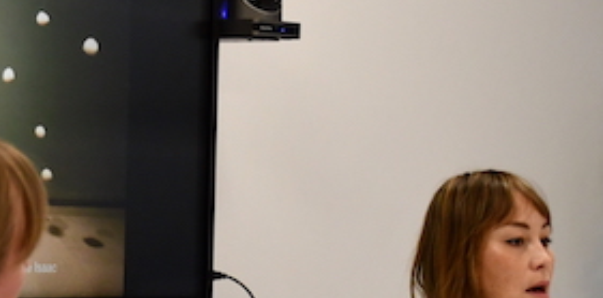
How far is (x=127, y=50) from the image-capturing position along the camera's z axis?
356 cm

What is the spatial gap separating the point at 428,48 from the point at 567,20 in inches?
32.7

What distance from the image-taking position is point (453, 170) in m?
4.91

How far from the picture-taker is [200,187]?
3.71 meters

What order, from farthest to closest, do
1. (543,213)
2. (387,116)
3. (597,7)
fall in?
(597,7) > (387,116) > (543,213)

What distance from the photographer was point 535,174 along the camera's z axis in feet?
17.2

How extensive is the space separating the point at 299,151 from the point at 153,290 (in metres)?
0.88

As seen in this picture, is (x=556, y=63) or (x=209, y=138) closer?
(x=209, y=138)

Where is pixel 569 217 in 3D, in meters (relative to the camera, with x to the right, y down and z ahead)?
(0.91, 0.23, 5.43)

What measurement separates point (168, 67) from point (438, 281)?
986mm

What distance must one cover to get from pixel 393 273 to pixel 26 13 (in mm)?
1717

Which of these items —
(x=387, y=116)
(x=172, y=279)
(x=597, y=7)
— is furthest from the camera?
(x=597, y=7)

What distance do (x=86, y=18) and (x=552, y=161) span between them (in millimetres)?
2309

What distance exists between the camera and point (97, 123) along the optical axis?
11.5ft

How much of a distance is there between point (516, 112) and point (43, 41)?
7.18 feet

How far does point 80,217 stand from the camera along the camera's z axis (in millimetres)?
3442

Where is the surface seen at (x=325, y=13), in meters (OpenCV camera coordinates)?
(0.07, -0.38, 4.46)

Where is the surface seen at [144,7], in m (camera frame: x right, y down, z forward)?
(-0.36, -0.32, 3.60)

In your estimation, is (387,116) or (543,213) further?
(387,116)

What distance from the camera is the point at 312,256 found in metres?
4.40

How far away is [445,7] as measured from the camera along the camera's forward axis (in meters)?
4.90

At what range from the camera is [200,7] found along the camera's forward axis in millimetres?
3719
